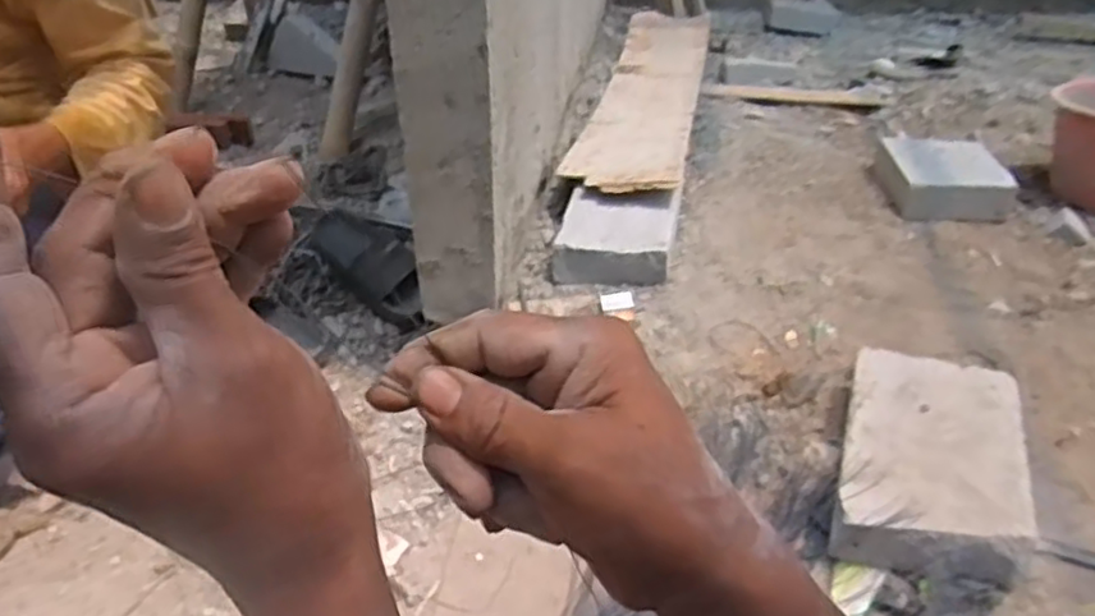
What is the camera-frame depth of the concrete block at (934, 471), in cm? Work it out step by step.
Edge pixels: (922, 356), (922, 567)
Real size across the line of sight ≈ 25.8 cm
Size in pixels = 567 - 356 = 211 px
Focal length ≈ 800 px
Distance = focal length × real size / size in pixels = 800 × 25.8 / 211 = 97.8 cm
